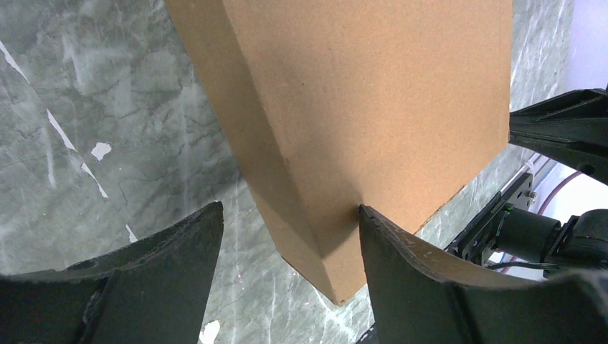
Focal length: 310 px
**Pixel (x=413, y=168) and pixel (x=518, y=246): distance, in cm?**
31.5 cm.

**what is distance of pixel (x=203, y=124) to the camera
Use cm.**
15.8 cm.

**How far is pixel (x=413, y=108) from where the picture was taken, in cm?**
15.7 cm.

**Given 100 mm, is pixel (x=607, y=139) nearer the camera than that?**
No.

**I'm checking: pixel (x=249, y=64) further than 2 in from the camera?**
Yes.

